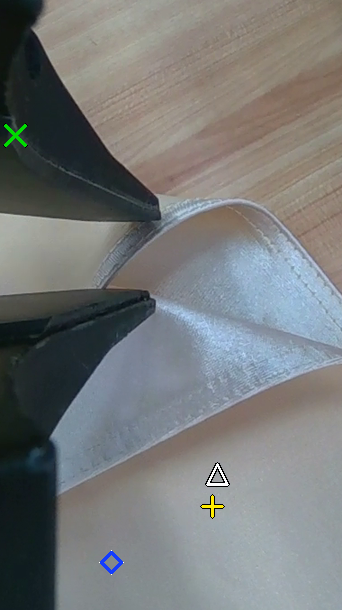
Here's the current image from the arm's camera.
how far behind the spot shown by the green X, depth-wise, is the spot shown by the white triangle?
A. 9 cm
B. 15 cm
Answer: A. 9 cm
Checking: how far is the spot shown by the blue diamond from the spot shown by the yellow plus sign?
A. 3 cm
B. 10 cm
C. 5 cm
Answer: A. 3 cm
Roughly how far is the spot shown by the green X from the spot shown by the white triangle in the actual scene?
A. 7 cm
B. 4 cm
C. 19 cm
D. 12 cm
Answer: D. 12 cm
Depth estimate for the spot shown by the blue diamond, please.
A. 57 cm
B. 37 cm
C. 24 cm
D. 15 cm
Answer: D. 15 cm
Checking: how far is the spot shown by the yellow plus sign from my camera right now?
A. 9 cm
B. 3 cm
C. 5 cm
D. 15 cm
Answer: D. 15 cm
